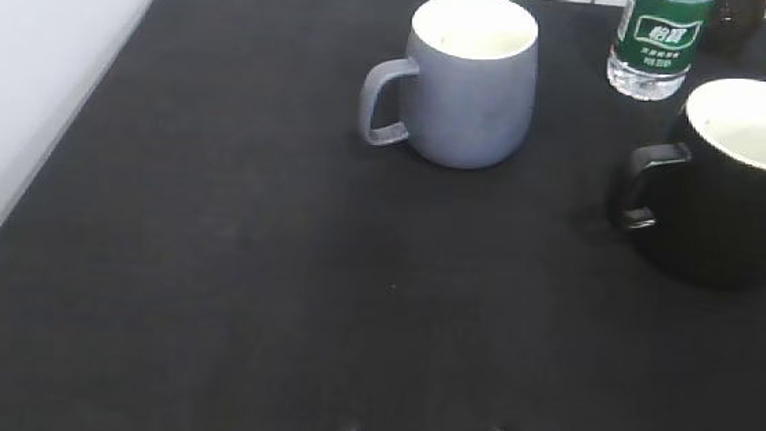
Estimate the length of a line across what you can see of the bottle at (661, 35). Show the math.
Actual span ≈ 5.6 cm
Edge pixels: (621, 20), (695, 48)
Apparent span = sqrt((695 - 621)^2 + (48 - 20)^2) = 79 px
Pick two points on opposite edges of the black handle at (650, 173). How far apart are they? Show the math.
Actual span ≈ 5.5 cm
Edge pixels: (620, 228), (667, 144)
Apparent span = sqrt((667 - 620)^2 + (228 - 144)^2) = 96 px
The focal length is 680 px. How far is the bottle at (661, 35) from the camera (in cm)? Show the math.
Depth = focal length * actual span / apparent span = 680 * 5.6 / 79 = 48.2 cm
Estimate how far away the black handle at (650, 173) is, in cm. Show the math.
Depth = focal length * actual span / apparent span = 680 * 5.5 / 96 = 39.0 cm
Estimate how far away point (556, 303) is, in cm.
37.5
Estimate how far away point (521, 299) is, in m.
0.38
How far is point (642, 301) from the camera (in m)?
0.38
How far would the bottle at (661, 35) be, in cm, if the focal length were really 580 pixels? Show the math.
Depth = focal length * actual span / apparent span = 580 * 5.6 / 79 = 41.1 cm
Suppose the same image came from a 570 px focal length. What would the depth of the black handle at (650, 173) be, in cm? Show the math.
Depth = focal length * actual span / apparent span = 570 * 5.5 / 96 = 32.7 cm
